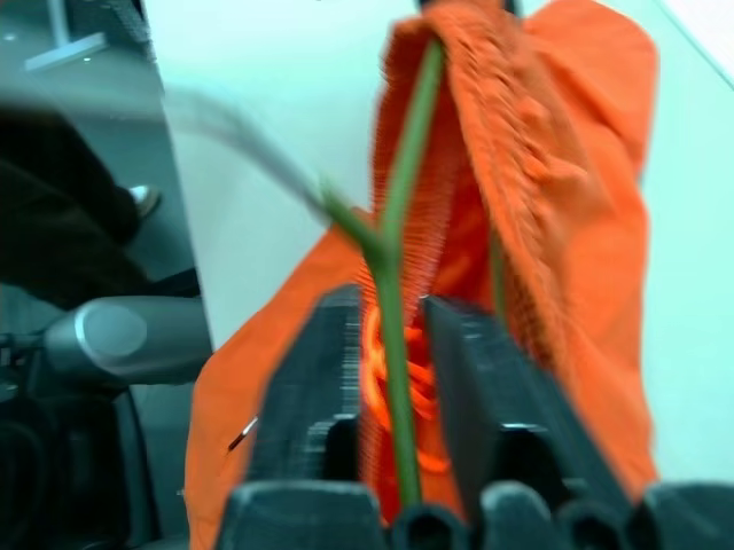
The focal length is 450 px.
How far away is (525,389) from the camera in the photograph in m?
0.07

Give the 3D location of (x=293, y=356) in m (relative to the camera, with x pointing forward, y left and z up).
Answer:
(0.068, 0.010, -0.012)

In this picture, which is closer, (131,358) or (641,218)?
(641,218)

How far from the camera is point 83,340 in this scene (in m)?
0.43

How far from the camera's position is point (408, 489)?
0.254 ft

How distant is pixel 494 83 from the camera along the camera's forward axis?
0.13m

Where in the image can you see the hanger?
(396, 287)

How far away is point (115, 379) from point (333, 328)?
45.1 cm

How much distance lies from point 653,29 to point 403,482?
0.36 meters

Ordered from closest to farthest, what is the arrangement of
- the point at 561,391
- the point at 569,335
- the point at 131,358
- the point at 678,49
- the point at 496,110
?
1. the point at 561,391
2. the point at 496,110
3. the point at 569,335
4. the point at 678,49
5. the point at 131,358

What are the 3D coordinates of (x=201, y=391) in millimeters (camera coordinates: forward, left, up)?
(258, 91, -67)

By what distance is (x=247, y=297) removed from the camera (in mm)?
287

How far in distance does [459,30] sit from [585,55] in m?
0.20

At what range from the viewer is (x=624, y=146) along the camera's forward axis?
24.7cm

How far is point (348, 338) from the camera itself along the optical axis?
72 millimetres

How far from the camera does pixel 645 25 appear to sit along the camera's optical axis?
0.30 metres

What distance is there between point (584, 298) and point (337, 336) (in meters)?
0.18

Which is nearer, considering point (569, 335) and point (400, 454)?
point (400, 454)
